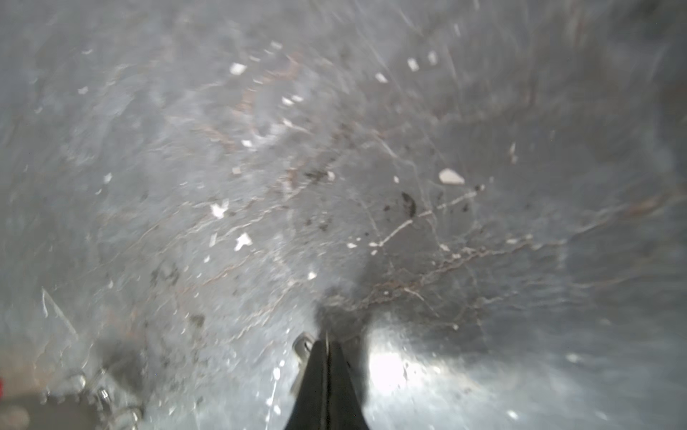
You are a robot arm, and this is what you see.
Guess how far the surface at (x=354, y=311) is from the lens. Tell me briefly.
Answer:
The scene depth at the surface at (x=354, y=311) is 0.117 metres.
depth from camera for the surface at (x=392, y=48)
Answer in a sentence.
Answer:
Along the camera's viewing axis, the surface at (x=392, y=48) is 0.103 metres out.
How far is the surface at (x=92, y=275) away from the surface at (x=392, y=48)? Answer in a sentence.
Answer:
The distance of the surface at (x=92, y=275) from the surface at (x=392, y=48) is about 0.270 metres.
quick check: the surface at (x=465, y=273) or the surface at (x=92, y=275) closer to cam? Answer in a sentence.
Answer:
Of the surface at (x=465, y=273) and the surface at (x=92, y=275), nearest the camera position is the surface at (x=465, y=273).
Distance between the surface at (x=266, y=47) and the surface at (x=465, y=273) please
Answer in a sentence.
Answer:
distance from the surface at (x=266, y=47) to the surface at (x=465, y=273) is roughly 0.140 metres
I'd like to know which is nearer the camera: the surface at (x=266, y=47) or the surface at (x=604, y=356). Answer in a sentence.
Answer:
Out of the surface at (x=266, y=47) and the surface at (x=604, y=356), closest to the camera is the surface at (x=604, y=356).
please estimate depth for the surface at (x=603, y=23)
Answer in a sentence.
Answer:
In camera coordinates, the surface at (x=603, y=23) has a depth of 0.079 metres.
